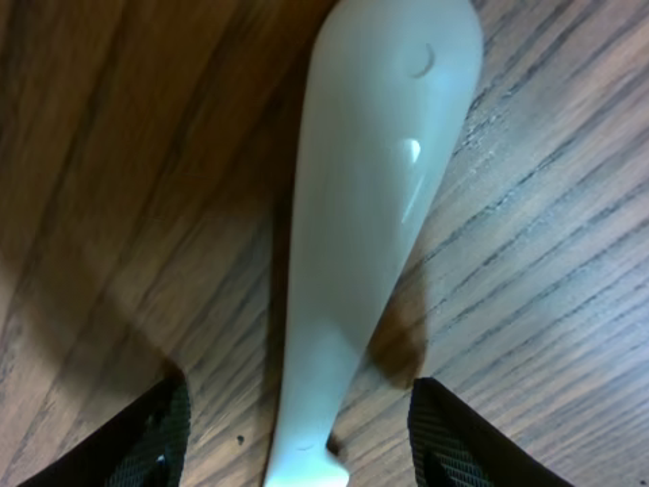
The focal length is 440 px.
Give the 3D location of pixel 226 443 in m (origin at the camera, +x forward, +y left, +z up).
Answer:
(0.107, 0.024, -0.049)

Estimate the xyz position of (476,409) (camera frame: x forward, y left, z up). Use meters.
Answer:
(0.111, -0.037, -0.041)

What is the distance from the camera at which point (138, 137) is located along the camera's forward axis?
61mm

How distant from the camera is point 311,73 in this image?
0.06 metres

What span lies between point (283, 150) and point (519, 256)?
0.05 metres

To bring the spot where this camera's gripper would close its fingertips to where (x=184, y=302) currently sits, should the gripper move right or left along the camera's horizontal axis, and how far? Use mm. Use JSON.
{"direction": "left", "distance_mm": 18}

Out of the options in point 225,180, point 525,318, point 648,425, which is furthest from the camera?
point 648,425

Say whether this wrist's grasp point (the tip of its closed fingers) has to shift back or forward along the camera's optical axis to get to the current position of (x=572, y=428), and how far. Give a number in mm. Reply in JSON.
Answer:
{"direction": "forward", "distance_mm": 28}

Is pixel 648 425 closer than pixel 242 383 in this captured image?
No

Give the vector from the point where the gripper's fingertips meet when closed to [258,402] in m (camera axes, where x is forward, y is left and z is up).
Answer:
(0.005, 0.008, -0.002)

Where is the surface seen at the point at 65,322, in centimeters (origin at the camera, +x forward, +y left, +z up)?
(7.9, 4.9, -1.5)

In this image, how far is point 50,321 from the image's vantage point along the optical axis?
0.255 feet

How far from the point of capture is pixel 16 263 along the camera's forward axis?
0.07 metres

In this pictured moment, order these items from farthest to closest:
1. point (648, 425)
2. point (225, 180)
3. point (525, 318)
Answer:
point (648, 425), point (525, 318), point (225, 180)

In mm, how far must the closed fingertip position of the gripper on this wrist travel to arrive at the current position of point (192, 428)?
27

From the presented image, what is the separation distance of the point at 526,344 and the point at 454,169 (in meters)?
0.05

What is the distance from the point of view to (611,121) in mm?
70

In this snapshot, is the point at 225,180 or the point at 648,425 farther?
the point at 648,425

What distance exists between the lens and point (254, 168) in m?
0.07

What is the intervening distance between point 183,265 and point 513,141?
5.7 centimetres

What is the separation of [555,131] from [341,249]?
0.123 ft

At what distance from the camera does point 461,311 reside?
90 mm

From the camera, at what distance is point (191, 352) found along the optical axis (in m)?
0.09

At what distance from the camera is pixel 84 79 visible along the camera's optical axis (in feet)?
0.18

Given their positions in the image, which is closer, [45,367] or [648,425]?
[45,367]
